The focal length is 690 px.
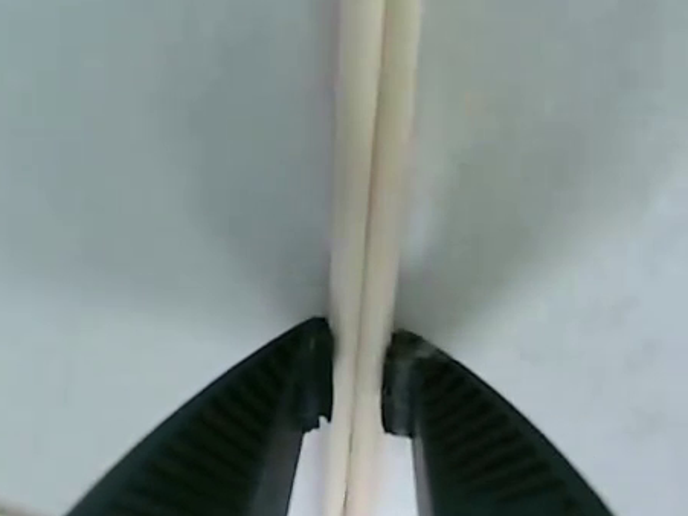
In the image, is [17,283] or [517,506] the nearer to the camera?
[517,506]

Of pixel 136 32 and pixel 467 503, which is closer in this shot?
pixel 467 503

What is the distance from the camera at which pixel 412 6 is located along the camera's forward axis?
0.345 feet

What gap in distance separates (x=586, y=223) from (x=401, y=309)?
0.037 m

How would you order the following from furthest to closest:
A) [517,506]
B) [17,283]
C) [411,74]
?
[17,283], [411,74], [517,506]

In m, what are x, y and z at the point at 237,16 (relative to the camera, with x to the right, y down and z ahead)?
(-0.017, -0.038, 0.110)

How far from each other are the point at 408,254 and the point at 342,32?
0.042m

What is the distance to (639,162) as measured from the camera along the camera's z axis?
0.117 metres

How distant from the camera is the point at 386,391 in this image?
12.5 cm

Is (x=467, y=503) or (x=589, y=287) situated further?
(x=589, y=287)

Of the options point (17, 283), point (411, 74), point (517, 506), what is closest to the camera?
point (517, 506)

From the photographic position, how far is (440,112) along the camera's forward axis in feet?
0.376

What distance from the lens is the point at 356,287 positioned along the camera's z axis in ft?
0.426

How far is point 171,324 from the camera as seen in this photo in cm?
14.1

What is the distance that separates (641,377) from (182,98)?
103 millimetres

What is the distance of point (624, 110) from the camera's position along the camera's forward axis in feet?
0.368

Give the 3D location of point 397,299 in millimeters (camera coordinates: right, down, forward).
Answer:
(10, 8, 132)

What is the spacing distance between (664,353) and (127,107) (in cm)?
11.1

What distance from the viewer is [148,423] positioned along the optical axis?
15.5 centimetres

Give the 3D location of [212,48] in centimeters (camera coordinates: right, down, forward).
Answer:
(-2.1, -3.4, 11.3)

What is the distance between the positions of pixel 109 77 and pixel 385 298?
6.2cm

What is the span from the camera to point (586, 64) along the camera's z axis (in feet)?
0.358
